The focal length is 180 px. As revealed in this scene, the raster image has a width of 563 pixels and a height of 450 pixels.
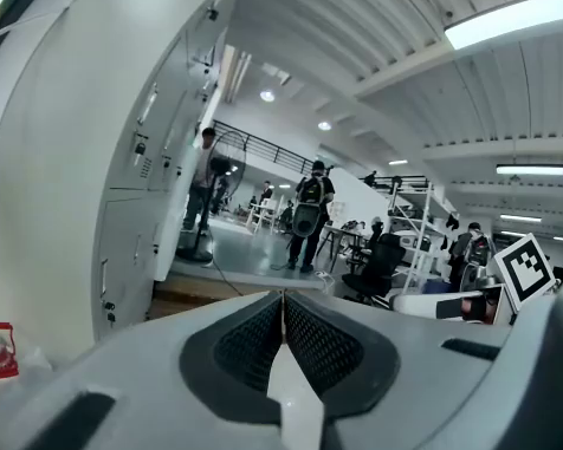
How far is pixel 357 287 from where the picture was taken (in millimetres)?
2141

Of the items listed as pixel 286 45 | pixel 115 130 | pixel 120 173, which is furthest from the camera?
pixel 286 45

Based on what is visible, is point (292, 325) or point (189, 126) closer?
point (292, 325)

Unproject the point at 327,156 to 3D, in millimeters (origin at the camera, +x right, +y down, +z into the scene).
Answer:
(1842, -2720, 6701)

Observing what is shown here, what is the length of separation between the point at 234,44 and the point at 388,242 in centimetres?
314.6

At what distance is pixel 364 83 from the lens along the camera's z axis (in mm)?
1694

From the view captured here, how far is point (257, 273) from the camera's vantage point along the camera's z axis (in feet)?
6.66

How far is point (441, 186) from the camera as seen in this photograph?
3497mm

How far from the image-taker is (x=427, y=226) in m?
2.29

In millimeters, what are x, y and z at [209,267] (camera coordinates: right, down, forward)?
(-728, 447, 1752)

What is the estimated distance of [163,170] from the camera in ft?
2.17

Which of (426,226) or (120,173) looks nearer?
(120,173)

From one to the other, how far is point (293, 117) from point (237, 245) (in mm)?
5594

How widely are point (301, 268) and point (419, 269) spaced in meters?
3.08

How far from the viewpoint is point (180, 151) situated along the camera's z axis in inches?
33.55

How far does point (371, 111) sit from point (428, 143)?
4.821ft

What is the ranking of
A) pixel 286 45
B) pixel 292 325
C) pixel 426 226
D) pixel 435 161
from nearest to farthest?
pixel 292 325 < pixel 286 45 < pixel 426 226 < pixel 435 161

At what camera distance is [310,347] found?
0.08 meters

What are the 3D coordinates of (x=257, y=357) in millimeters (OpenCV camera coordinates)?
(-11, 65, 78)

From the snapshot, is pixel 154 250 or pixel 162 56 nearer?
pixel 162 56

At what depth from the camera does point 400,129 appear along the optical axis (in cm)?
239.3

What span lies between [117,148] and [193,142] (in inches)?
38.24

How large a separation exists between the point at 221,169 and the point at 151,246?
1.21 m
